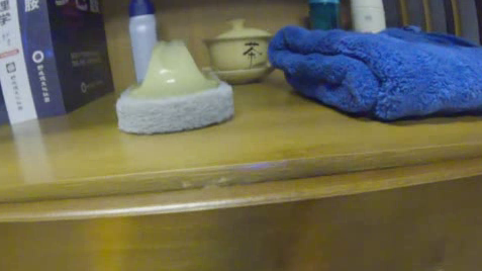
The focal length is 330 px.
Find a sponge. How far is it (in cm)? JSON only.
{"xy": [175, 92], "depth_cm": 18.0}
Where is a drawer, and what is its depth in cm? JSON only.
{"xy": [212, 263], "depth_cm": 12.9}
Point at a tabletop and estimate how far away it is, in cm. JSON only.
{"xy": [40, 184], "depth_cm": 13.2}
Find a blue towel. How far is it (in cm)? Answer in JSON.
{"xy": [399, 69], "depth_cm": 14.9}
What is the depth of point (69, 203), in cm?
12.8
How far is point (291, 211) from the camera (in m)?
0.121
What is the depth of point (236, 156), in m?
0.137
